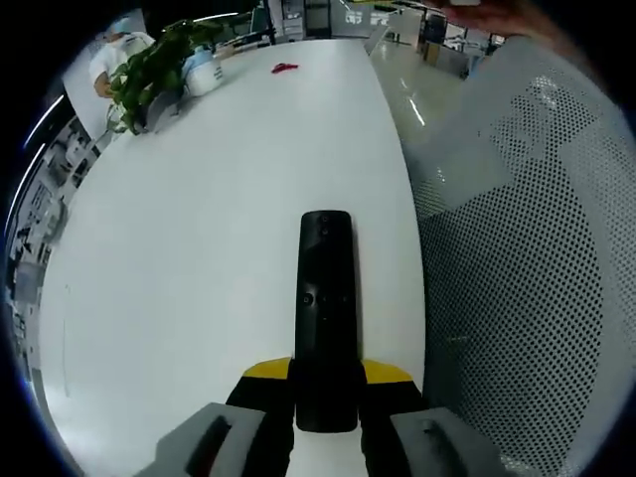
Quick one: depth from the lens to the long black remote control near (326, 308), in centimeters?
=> Its depth is about 11.3cm.
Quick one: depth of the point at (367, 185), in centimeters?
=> Its depth is about 18.2cm.
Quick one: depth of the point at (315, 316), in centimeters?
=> Its depth is about 11.3cm.
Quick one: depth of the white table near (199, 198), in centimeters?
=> Its depth is about 19.0cm.
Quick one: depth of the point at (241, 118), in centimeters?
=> Its depth is about 25.8cm.
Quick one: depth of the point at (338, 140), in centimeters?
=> Its depth is about 21.4cm.
